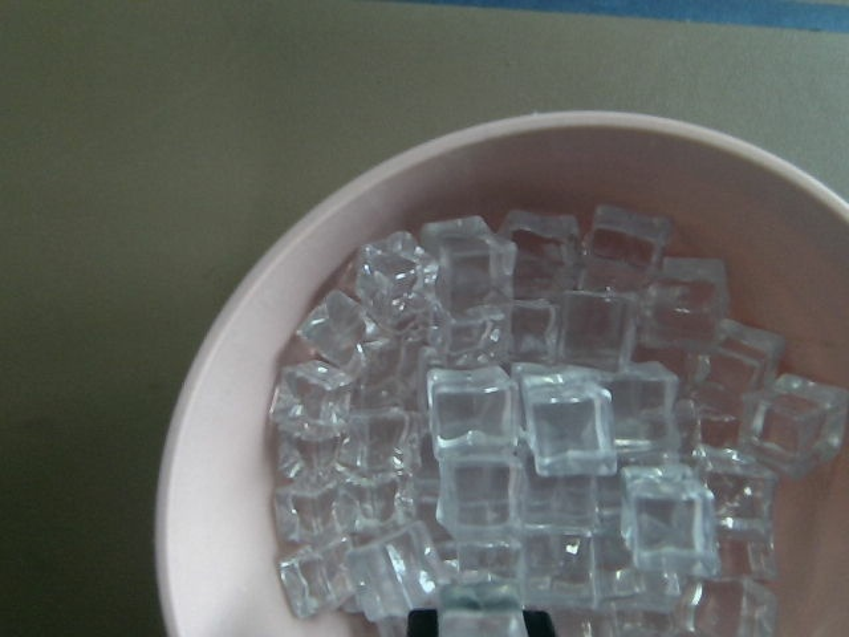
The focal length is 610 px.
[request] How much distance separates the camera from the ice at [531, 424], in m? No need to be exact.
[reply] 0.18 m
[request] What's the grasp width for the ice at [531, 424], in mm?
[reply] 25 mm
